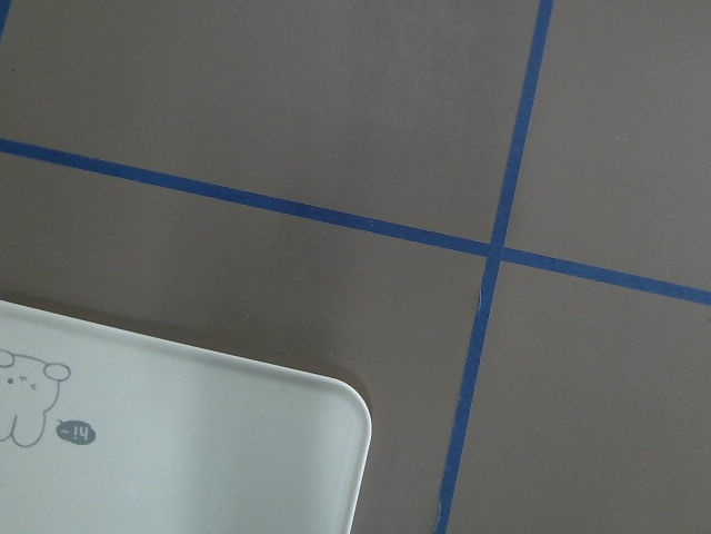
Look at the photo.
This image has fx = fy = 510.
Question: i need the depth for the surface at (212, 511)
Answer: Roughly 14.3 in.

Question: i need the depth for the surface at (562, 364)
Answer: Roughly 14.8 in.

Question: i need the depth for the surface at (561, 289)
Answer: Roughly 14.9 in.

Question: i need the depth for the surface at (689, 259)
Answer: Roughly 14.9 in.

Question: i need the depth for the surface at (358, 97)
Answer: Roughly 15.2 in.

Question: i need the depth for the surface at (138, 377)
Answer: Roughly 14.5 in.

